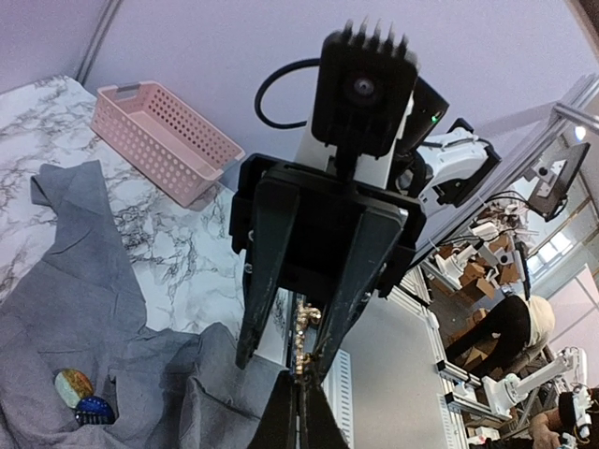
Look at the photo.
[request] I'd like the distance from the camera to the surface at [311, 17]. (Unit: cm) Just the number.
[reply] 57.5
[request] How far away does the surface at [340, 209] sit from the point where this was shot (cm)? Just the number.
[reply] 14.8
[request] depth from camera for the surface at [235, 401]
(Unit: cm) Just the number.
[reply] 36.1
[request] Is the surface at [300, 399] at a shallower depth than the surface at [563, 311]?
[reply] yes
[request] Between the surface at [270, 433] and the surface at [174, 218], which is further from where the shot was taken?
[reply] surface at [174, 218]
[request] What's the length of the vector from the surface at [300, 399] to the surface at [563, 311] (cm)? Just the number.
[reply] 376.6
